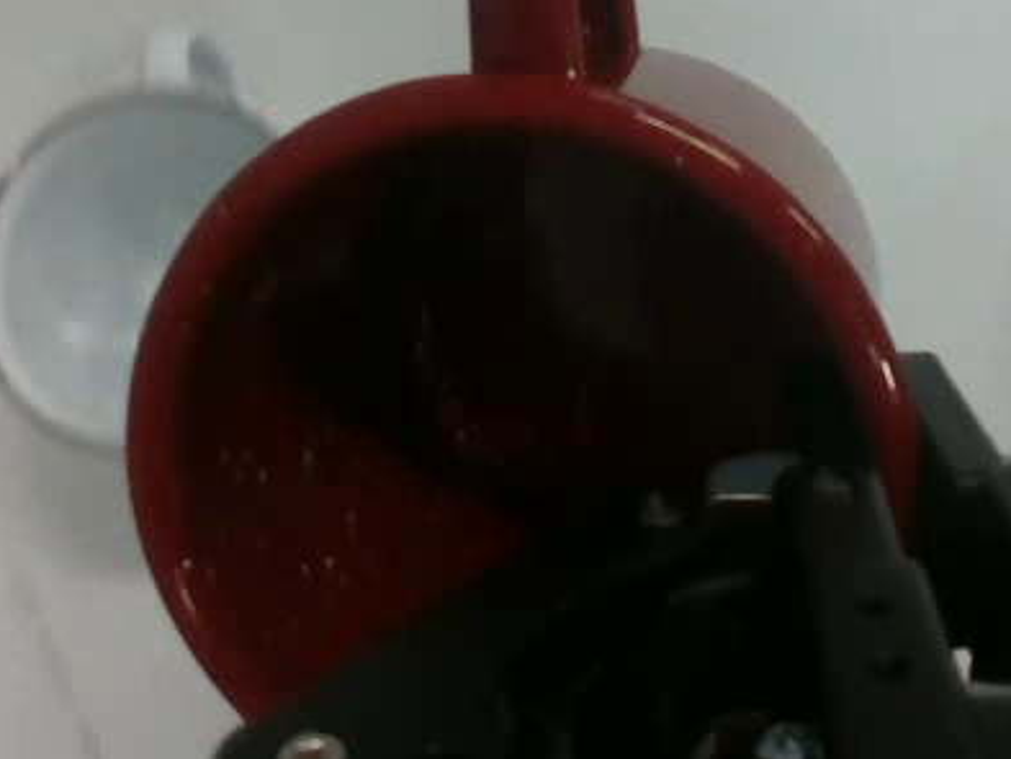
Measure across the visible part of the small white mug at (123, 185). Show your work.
Physical span: about 11.1 cm
Endpoints: (19, 401), (199, 29)
Span in the image = sqrt((199 - 19)^2 + (401 - 29)^2) = 413 px
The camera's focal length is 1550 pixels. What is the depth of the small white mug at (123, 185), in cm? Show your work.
Depth = focal length * physical span / span in the image = 1550 * 11.1 / 413 = 41.7 cm
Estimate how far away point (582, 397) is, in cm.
23.0
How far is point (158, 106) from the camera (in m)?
0.385
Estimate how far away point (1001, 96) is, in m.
0.406
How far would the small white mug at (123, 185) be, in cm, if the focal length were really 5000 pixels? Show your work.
Depth = focal length * physical span / span in the image = 5000 * 11.1 / 413 = 134.4 cm
